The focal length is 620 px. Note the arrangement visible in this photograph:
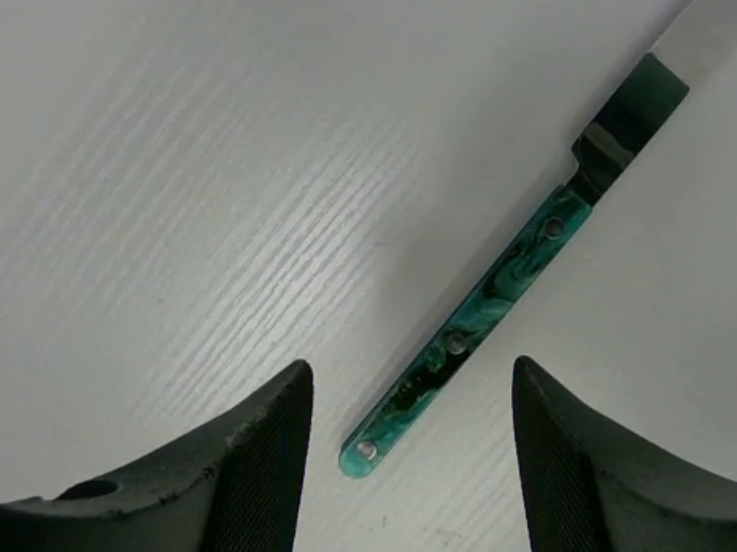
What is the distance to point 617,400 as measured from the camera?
0.654 ft

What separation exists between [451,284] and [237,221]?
0.072 meters

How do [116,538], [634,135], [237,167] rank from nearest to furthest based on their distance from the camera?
[116,538], [634,135], [237,167]

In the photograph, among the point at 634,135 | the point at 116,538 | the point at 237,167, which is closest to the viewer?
the point at 116,538

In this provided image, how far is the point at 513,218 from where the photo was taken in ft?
0.639

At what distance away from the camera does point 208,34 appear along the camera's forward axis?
0.651 ft

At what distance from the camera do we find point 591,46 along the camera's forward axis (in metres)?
0.185

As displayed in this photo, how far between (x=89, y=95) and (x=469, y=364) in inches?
5.89

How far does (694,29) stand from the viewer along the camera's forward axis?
0.180m

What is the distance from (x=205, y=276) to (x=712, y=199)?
0.539 ft

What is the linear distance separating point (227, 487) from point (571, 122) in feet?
0.500

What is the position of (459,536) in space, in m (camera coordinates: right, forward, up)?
(0.032, 0.213, -0.091)

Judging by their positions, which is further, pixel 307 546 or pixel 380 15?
pixel 307 546

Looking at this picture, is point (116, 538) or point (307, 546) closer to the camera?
point (116, 538)

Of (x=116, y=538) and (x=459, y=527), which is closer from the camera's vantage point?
(x=116, y=538)

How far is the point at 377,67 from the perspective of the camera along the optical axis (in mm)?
194

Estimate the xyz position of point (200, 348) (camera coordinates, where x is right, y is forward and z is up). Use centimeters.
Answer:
(-5.6, 21.4, -2.5)

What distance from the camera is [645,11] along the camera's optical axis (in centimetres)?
18.1

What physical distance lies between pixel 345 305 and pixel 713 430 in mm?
129

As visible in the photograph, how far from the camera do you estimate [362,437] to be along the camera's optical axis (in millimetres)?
208

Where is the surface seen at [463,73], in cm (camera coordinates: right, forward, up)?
(2.9, 19.1, 6.2)

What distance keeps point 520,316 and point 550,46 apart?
0.084 m

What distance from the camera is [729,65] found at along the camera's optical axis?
18.1cm
